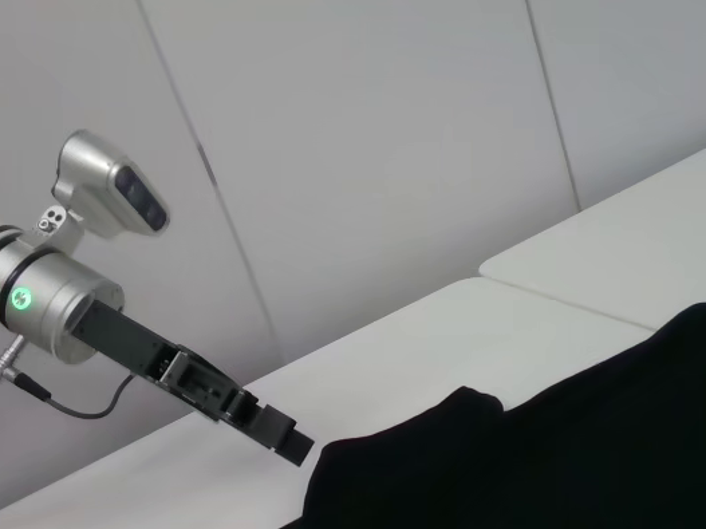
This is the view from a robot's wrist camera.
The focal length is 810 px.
Which of the point at <560, 157> or the point at <196, 176> is the shorter distance from the camera?
Answer:
The point at <196, 176>.
I want to know how far the point at <520, 445> is from the camera. Roughly is fine.
Answer:
Around 0.54 metres.
The point at <7, 462> and the point at <342, 457>: which one is nearer to the camera?
Answer:
The point at <342, 457>.
How much farther from the viewer is the point at <40, 106> than the point at <453, 425>? Roughly is fine.
Answer:
Around 0.16 metres.
